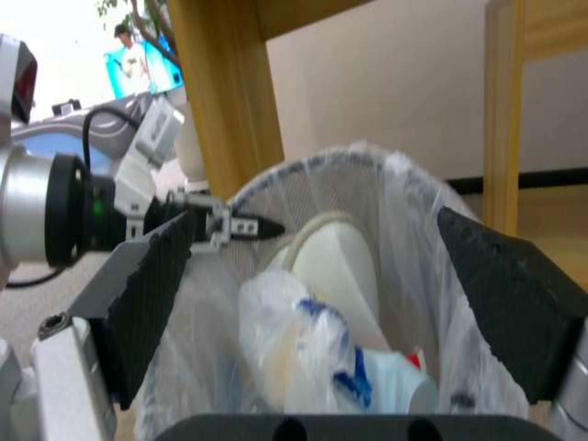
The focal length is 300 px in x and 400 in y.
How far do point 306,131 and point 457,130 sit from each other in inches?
23.54

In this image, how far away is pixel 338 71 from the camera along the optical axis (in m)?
1.19

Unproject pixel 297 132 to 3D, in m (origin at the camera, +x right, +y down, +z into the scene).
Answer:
(0.007, -0.299, 1.346)

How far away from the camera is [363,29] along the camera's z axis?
1.11 m

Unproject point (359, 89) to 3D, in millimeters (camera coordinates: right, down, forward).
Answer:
(255, -391, 1180)

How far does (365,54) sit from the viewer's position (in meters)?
1.13

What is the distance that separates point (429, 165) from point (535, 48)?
26.61 inches

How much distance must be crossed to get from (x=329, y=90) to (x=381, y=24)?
266 mm

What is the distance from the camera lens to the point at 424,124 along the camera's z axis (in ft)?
3.65

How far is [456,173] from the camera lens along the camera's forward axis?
1113mm

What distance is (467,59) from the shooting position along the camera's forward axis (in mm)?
1004

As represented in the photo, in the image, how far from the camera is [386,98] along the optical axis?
3.764 ft

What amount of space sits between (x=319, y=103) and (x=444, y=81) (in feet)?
1.57

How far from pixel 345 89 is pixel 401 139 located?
26.9cm

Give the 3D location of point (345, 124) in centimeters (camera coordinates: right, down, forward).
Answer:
(20.7, -30.1, 124.4)

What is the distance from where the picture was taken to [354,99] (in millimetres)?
1199

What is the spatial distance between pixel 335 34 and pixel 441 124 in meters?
0.48

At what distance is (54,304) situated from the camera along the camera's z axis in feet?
3.66
